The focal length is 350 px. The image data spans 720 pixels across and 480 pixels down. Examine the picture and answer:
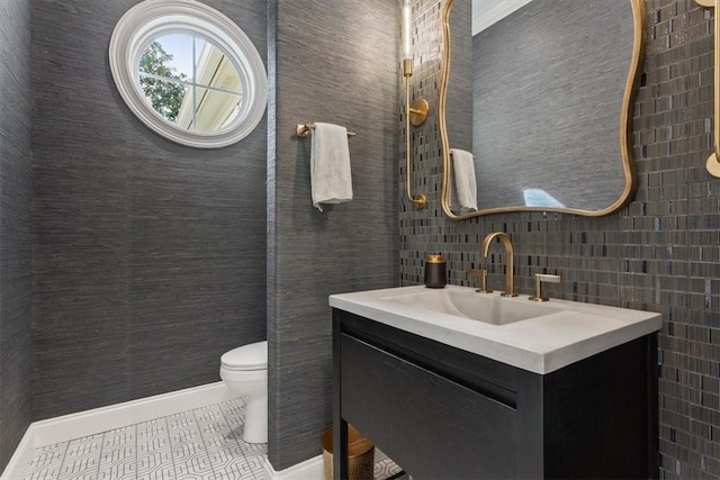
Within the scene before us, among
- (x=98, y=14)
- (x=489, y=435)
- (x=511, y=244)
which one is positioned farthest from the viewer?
(x=98, y=14)

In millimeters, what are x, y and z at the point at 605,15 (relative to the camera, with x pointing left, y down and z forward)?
(-708, -648, 1016)

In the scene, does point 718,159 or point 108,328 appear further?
point 108,328

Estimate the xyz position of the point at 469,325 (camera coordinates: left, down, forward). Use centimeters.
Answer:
(-25, 19, 80)

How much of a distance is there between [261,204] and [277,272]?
116 cm

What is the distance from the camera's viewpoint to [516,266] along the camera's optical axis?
4.09 feet

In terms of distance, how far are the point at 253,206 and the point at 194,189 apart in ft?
1.27

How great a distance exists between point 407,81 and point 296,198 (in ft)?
2.53

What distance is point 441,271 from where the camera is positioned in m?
1.43

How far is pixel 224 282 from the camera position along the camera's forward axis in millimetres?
2330

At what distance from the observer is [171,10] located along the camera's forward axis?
2119mm

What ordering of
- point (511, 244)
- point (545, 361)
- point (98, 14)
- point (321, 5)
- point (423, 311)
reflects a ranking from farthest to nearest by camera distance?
point (98, 14) > point (321, 5) > point (511, 244) > point (423, 311) > point (545, 361)

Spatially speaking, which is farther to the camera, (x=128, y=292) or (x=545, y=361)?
(x=128, y=292)

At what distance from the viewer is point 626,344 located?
0.82 meters

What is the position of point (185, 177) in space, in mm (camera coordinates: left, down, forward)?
(1090, -393, 2197)

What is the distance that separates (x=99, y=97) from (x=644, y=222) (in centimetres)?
252

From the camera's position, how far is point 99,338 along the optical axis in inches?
77.0

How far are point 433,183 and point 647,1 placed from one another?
2.87ft

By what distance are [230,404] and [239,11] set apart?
2599 millimetres

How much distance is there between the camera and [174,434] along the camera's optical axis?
1924mm

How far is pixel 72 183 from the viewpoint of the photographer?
188 centimetres

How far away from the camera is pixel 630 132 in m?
0.97

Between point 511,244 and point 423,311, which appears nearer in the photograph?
point 423,311
